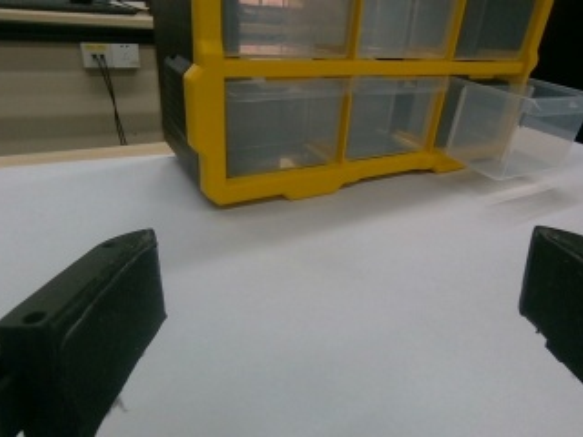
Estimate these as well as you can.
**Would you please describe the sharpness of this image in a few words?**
Somewhat soft and grainy.

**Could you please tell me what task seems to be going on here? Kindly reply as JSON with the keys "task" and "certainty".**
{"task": "possibly opening or closing a clear drawer of a storage cabinet", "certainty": "low"}

**Is it more than 20 centimeters from the camera to the drawer seen at 521,124? (Y/N)**
Y

**Estimate depth: the spot at 99,230. Use a full sentence.**
The spot at 99,230 is at a depth of 30.0 centimeters.

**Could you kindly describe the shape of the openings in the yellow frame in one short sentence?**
The openings in the yellow frame are roughly rectangular.

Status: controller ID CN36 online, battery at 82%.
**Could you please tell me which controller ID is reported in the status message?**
The controller ID is CN36.

**I need to know which is nearer the camera, the spot seen at 110,57 or the spot at 228,82. Use a full sentence.**
Checking the spot seen at 110,57 against the spot at 228,82, the one with less depth is the spot at 228,82.

